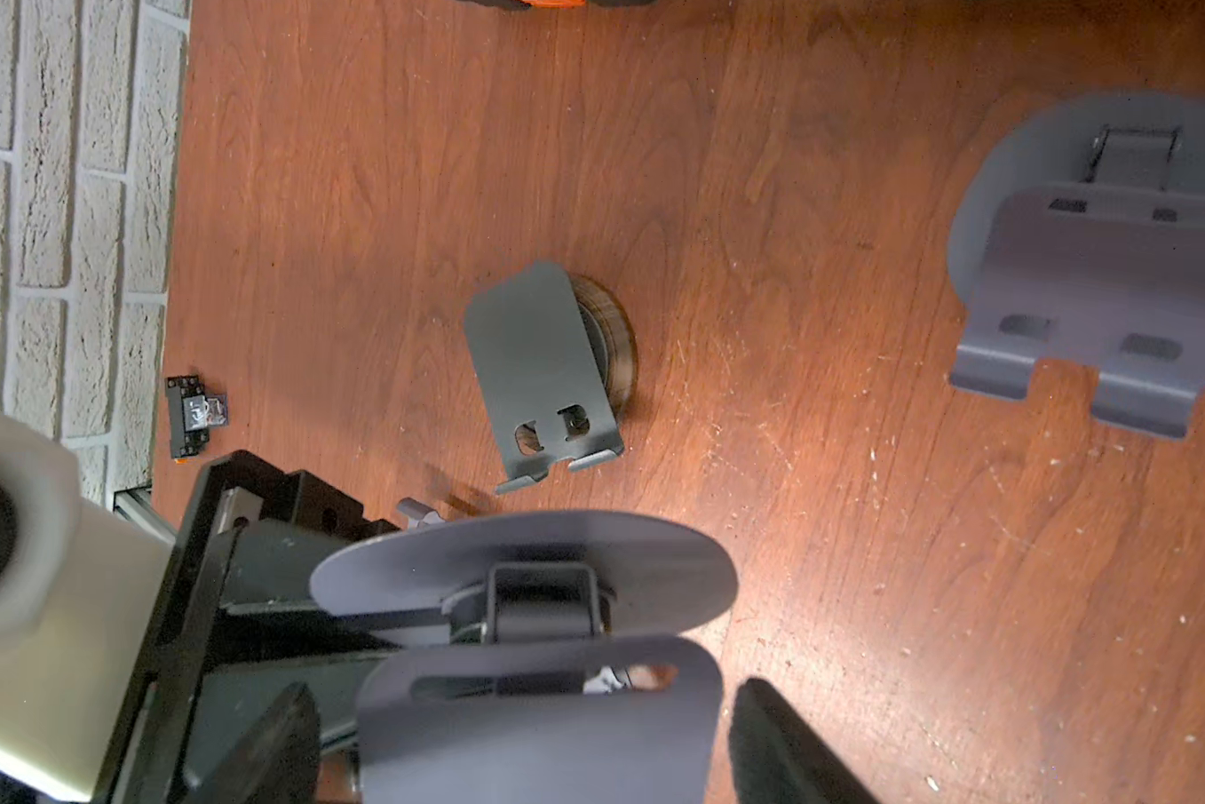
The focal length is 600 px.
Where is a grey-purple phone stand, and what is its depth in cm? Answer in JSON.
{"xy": [1136, 236], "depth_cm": 14.1}
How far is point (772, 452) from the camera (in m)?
0.266
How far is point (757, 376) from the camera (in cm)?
26.7
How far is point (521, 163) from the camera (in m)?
0.336
